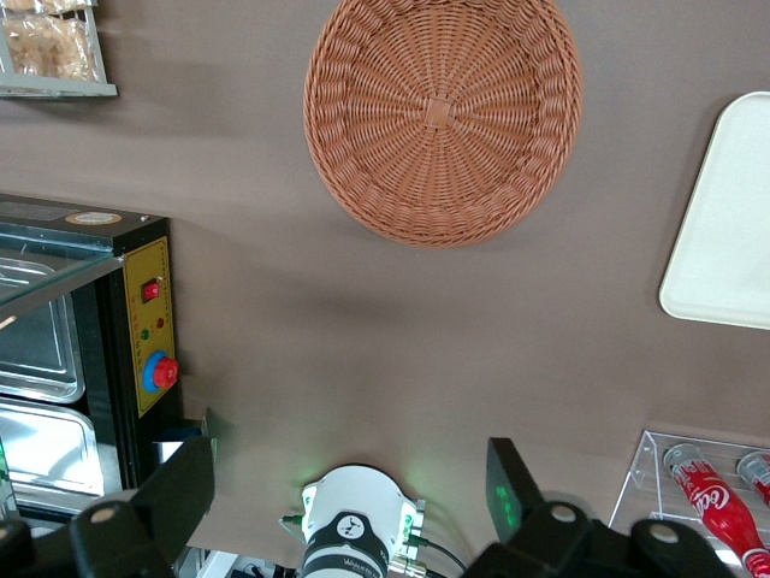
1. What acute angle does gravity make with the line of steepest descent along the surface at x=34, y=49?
About 72 deg.
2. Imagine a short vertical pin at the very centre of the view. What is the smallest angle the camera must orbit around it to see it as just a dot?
About 22 deg.
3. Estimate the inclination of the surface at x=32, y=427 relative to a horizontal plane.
About 2 deg.
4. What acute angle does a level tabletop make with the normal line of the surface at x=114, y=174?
About 90 deg.
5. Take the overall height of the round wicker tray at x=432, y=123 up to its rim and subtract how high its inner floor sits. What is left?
About 5cm.
